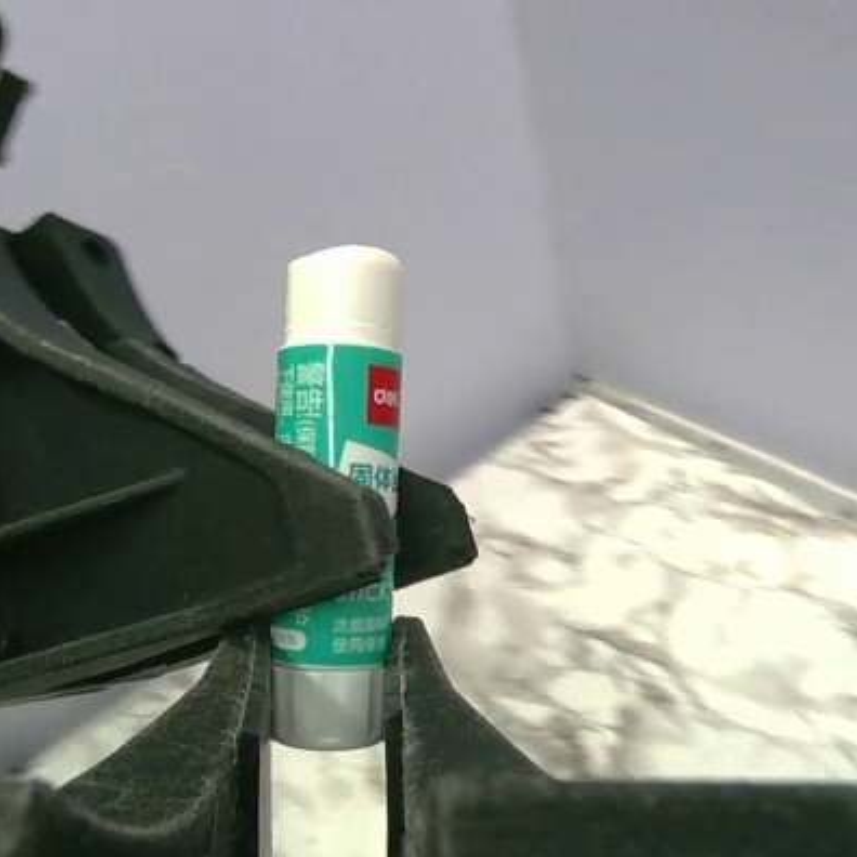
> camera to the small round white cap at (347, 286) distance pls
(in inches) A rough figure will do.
5 inches
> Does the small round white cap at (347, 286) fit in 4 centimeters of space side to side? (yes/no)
yes
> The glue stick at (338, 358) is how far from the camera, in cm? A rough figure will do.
12 centimeters
